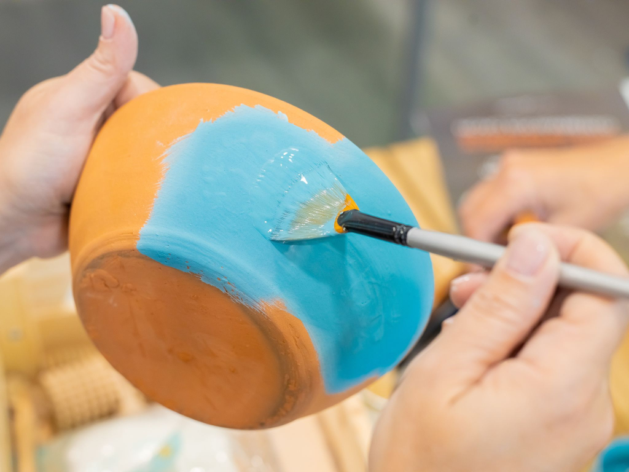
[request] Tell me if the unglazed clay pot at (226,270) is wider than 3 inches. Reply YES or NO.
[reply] YES
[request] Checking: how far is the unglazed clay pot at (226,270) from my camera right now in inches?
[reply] about 12 inches
